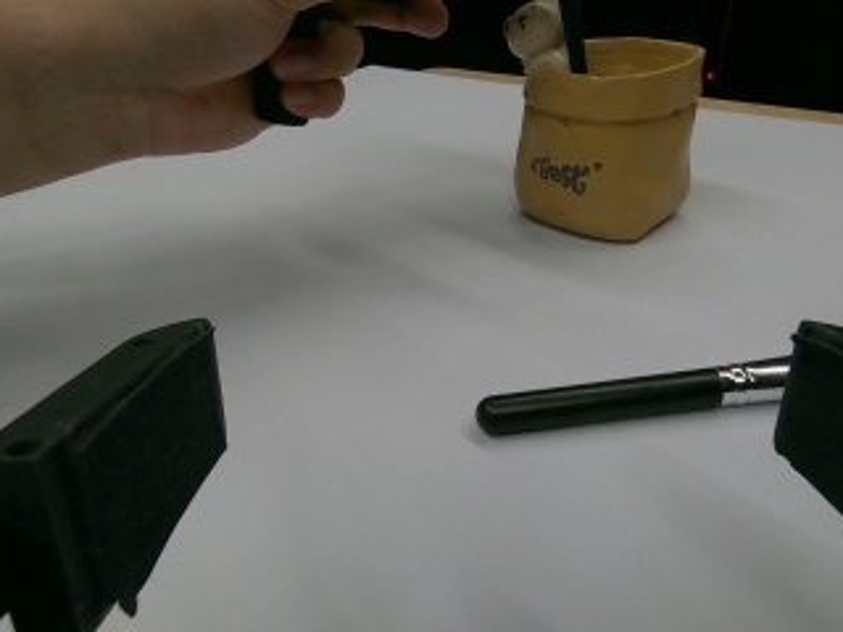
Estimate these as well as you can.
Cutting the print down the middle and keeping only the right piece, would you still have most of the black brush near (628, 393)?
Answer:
yes
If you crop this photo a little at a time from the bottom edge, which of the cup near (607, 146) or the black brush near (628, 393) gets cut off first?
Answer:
the black brush
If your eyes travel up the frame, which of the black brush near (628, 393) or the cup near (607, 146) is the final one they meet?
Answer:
the cup
